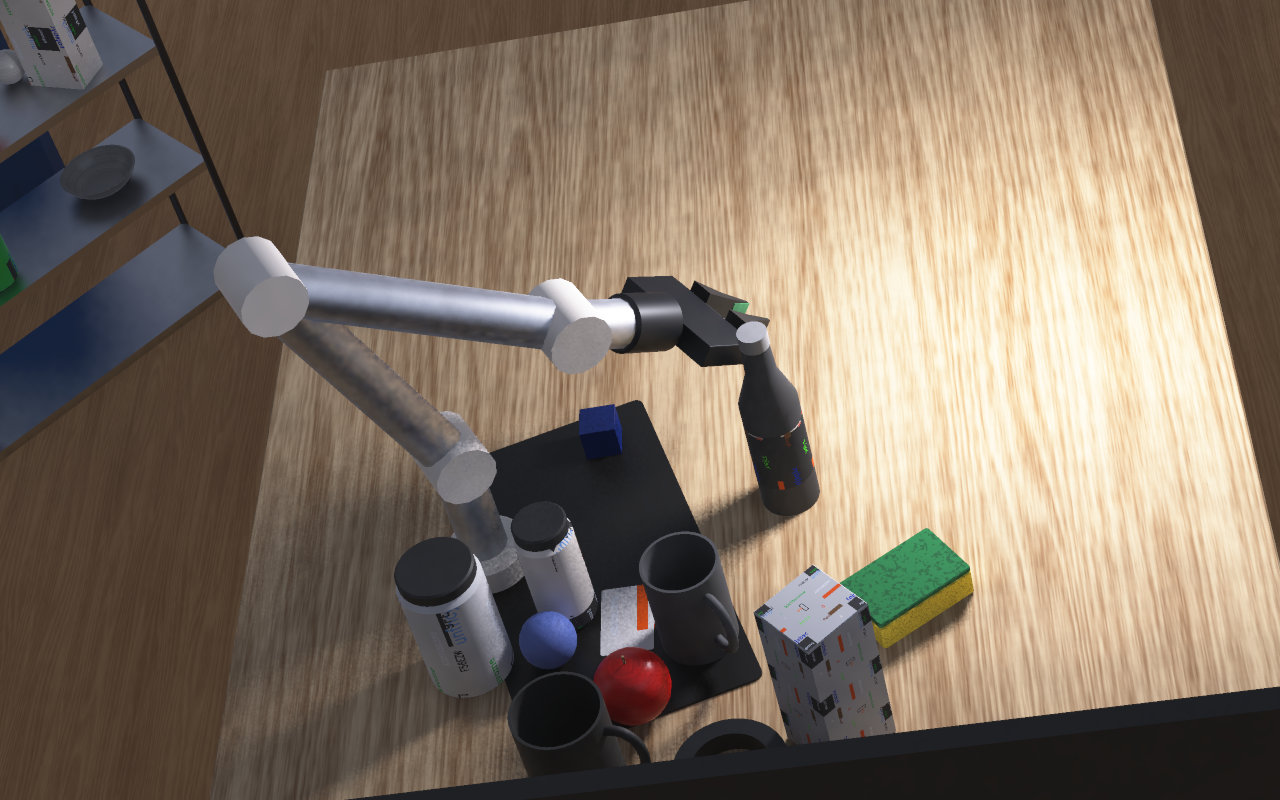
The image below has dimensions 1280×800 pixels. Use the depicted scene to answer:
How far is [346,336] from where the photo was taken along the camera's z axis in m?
2.33

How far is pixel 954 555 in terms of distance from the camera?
2442 millimetres

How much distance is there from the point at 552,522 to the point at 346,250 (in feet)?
2.33

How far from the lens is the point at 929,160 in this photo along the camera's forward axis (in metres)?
2.92

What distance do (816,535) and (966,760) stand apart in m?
0.72

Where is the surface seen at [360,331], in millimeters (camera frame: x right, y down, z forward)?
(-322, -79, 2917)

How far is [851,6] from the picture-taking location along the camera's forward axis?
3.16 meters

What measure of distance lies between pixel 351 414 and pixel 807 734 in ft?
2.44

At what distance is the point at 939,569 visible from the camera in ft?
7.98

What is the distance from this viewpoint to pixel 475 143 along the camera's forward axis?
3.12 m

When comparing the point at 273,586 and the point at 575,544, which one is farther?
the point at 273,586

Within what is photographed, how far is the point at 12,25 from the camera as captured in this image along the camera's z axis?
12.491ft

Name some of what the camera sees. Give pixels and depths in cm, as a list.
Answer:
- jar (453, 617): 240.0 cm

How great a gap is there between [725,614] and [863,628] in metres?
0.18

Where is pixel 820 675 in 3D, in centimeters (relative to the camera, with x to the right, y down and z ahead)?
(15.9, 24.3, 223.2)

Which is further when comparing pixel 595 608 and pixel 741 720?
pixel 595 608

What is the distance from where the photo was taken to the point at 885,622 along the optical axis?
2401 millimetres

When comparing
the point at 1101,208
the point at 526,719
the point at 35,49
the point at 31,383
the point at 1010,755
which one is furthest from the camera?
the point at 31,383
